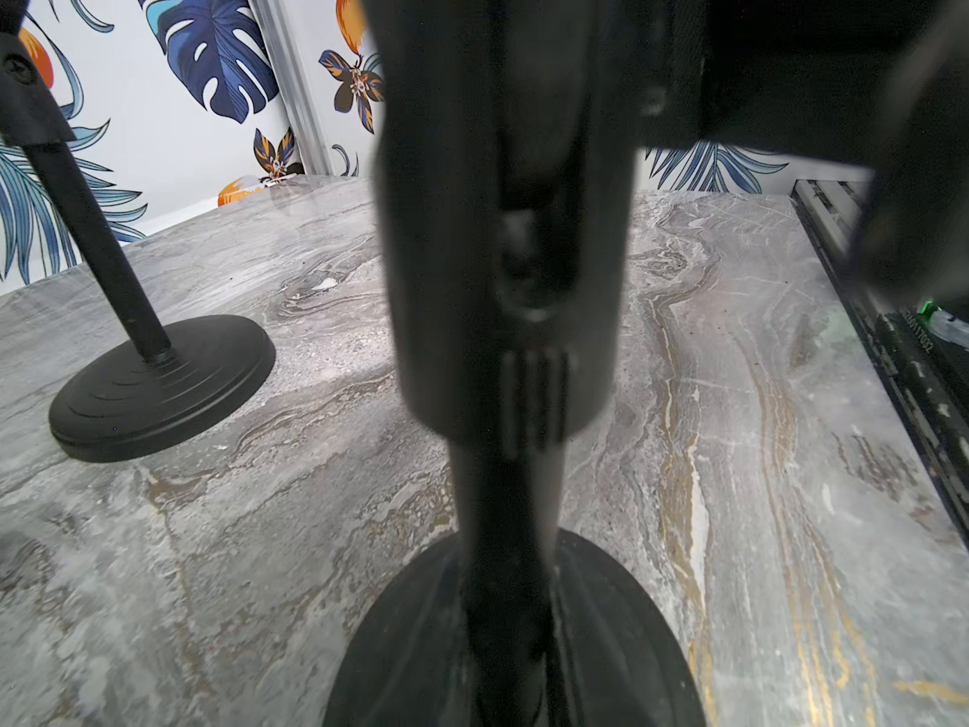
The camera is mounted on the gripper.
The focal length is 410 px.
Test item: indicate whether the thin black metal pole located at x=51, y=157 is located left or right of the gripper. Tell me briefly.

Left, no doubt.

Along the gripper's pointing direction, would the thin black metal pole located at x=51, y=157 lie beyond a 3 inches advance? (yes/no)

yes

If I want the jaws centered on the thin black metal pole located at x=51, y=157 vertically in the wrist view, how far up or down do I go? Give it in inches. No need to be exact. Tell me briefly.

Just 3 inches up.

